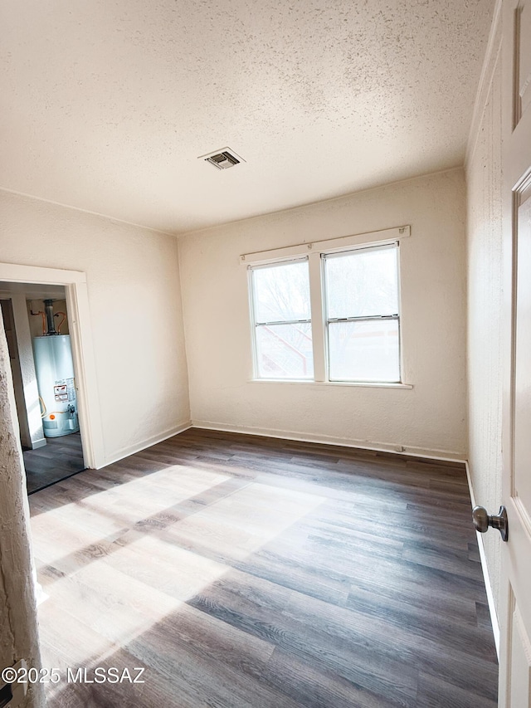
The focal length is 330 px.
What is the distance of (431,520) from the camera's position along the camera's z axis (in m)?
2.29

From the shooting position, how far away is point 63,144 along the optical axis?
2.21 metres

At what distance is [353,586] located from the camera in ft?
5.82

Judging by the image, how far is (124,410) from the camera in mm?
3867

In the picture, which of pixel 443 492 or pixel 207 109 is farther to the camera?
pixel 443 492

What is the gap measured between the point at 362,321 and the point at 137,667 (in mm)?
3190

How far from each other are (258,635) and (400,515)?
1.35m

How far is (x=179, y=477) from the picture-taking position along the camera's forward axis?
127 inches

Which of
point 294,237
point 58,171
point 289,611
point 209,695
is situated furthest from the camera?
point 294,237

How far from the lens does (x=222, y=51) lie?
5.02ft

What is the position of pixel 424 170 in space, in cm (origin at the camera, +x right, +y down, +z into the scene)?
(146, -169, 300)

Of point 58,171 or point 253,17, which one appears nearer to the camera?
point 253,17

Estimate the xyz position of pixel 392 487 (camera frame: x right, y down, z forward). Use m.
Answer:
(1.09, 1.14, 2.78)

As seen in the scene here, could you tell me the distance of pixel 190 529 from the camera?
2.37 metres

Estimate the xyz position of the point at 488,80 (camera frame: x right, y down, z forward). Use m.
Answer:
(1.15, -1.41, 1.68)

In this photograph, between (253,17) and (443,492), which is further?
(443,492)

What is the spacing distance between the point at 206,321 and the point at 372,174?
8.73ft

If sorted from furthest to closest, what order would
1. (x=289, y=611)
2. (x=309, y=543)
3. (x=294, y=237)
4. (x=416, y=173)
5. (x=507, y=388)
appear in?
(x=294, y=237) > (x=416, y=173) > (x=309, y=543) > (x=289, y=611) > (x=507, y=388)

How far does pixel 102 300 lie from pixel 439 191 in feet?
11.8

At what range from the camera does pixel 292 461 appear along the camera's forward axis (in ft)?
11.2

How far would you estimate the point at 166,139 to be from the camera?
2.20 metres

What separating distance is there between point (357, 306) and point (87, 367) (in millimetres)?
2971

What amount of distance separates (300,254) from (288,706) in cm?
355
